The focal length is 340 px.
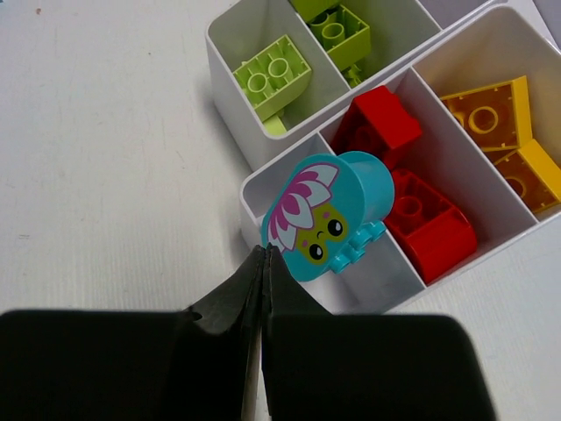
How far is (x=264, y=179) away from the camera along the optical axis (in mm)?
188

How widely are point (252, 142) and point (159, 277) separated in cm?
10.9

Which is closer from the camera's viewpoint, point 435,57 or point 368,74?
point 435,57

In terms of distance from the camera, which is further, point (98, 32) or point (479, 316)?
point (98, 32)

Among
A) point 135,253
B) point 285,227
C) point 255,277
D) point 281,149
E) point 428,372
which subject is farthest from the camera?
point 135,253

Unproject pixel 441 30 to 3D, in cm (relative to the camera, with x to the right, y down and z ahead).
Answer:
(8.4, -9.7, 17.8)

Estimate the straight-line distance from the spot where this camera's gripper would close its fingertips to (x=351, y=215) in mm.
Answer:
40

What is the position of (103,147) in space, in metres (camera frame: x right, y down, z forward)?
(-0.133, -0.051, 0.256)

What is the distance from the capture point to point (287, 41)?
0.706 ft

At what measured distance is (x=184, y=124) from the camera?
27.0 cm

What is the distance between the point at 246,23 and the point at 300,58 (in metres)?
0.050

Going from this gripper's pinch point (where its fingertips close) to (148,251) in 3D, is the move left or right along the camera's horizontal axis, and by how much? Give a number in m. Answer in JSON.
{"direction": "left", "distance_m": 0.085}

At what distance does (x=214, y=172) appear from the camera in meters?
0.260

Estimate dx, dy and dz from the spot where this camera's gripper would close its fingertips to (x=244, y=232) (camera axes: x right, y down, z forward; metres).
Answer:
(-0.017, -0.005, 0.078)

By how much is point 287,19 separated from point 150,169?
0.140 meters

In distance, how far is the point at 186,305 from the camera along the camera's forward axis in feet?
0.744

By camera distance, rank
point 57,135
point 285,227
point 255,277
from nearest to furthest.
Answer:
1. point 255,277
2. point 285,227
3. point 57,135

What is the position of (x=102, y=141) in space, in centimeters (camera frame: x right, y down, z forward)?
(-13.5, -5.6, 25.7)

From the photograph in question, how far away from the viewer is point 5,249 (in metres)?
0.224

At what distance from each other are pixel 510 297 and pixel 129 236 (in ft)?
0.927

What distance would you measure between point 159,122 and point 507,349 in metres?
0.308

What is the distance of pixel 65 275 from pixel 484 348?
0.292 meters

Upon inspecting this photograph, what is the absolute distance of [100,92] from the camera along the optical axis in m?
0.271

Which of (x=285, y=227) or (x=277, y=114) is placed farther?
(x=277, y=114)

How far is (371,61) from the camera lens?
0.230 metres

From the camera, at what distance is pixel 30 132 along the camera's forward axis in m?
0.253

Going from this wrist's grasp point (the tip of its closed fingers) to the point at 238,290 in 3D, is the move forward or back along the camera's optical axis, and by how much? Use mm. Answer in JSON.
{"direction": "back", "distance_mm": 56}
